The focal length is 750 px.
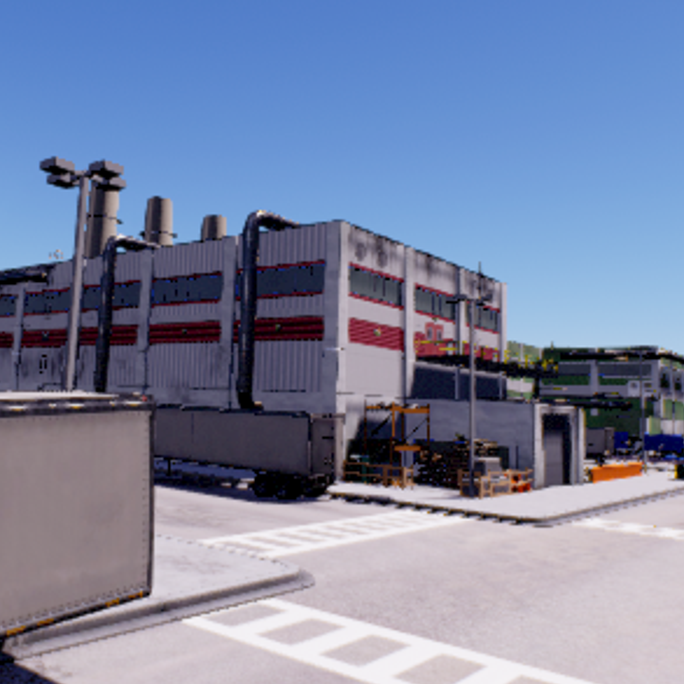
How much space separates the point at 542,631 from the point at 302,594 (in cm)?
504

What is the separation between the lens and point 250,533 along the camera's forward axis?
2535 centimetres

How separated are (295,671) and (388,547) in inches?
489

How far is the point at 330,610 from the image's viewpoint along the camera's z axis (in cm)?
1653

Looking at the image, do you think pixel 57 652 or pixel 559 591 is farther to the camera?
pixel 559 591

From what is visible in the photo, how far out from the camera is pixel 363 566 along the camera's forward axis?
21504 mm

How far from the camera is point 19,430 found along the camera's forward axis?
8.92 meters

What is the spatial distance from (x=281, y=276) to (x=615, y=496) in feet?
73.3

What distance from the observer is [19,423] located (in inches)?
351

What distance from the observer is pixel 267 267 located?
46813mm

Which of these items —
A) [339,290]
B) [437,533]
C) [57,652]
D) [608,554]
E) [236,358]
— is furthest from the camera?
[236,358]

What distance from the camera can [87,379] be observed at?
2177 inches

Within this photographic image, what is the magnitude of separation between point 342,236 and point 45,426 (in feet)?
117

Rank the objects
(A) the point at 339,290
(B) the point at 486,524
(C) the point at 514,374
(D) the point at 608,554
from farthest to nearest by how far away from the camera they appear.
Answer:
(C) the point at 514,374 → (A) the point at 339,290 → (B) the point at 486,524 → (D) the point at 608,554

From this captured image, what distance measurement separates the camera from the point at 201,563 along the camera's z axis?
18728 mm

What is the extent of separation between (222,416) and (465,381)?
25460mm

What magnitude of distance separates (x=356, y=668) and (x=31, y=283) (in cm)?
5566

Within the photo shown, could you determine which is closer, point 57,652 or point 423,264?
point 57,652

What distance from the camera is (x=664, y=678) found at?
46.7ft

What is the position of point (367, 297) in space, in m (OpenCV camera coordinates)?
(1.27, -2.83, 46.67)

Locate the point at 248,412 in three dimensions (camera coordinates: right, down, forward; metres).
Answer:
(-4.74, 3.34, 36.50)

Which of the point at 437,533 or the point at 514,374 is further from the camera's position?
the point at 514,374

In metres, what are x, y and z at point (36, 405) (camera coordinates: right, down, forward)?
(-3.94, 0.81, 9.16)
